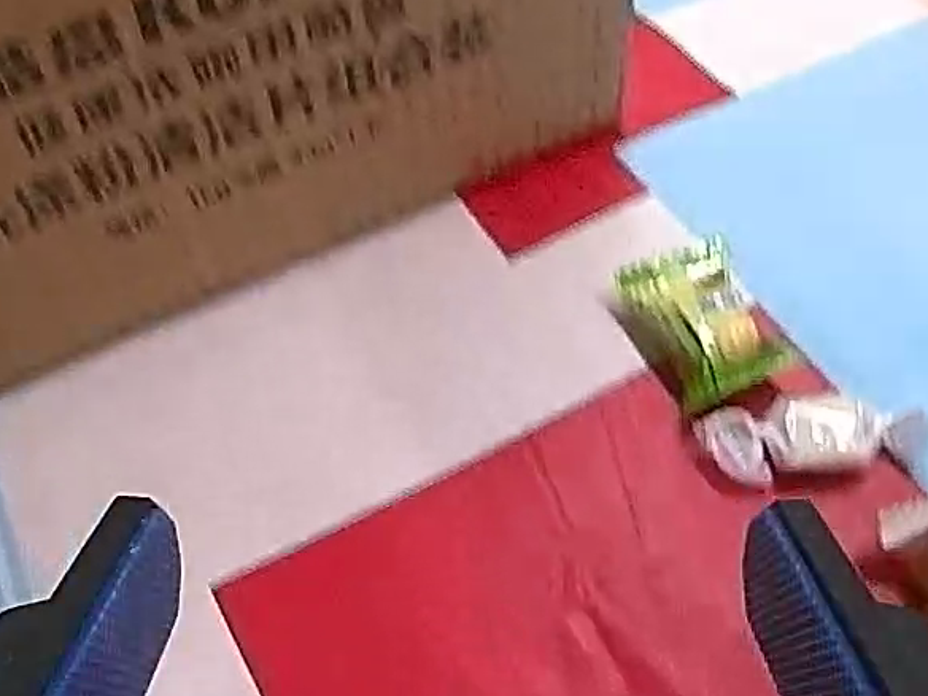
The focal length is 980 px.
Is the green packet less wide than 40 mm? Yes.
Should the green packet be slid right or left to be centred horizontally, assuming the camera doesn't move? Left.
